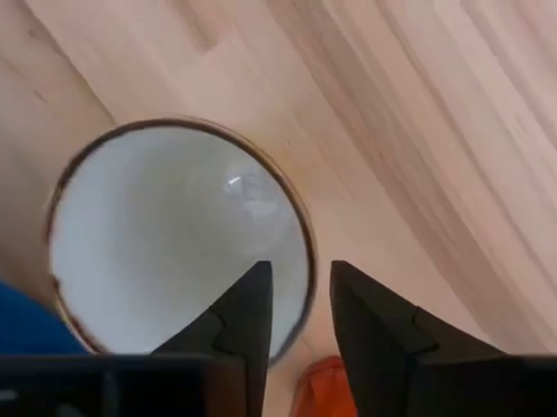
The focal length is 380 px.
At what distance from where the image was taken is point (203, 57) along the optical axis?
0.221 metres

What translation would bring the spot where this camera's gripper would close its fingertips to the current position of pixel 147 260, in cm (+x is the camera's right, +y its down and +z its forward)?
(-6.1, 0.1, 4.0)

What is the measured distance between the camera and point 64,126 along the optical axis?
24.0 cm

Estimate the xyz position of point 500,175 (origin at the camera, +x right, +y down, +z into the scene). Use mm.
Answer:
(128, -19, 217)

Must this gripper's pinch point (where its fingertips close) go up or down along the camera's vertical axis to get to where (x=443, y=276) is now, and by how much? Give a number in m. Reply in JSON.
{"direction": "down", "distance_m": 0.023}

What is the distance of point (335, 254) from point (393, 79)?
0.109 metres

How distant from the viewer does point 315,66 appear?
215 millimetres

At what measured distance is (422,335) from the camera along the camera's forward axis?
64 mm

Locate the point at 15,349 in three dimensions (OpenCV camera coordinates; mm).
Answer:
(-187, 100, 260)

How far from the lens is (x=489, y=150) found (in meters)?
0.215

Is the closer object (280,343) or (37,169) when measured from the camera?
(280,343)

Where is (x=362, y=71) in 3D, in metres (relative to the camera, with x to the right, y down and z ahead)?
(0.048, -0.078, 0.213)

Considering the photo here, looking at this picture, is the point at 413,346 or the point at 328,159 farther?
the point at 328,159

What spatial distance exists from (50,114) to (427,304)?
272mm

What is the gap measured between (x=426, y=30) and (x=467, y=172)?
82mm

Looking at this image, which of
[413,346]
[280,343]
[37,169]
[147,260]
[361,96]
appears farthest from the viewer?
[37,169]

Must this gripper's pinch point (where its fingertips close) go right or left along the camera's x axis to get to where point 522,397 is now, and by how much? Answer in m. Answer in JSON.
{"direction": "right", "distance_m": 0.016}

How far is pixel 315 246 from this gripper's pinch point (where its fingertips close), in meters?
0.132

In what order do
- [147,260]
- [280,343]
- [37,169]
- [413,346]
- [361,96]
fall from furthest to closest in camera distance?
1. [37,169]
2. [361,96]
3. [147,260]
4. [280,343]
5. [413,346]

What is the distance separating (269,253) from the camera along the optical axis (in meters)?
0.237

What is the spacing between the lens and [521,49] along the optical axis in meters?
0.202

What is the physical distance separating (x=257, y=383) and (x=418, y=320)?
0.033 m

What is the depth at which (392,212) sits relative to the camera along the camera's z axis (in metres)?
0.228

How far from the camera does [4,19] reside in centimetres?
23.0

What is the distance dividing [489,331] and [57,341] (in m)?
0.291

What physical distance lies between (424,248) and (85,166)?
0.192 metres

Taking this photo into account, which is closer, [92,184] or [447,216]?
[92,184]
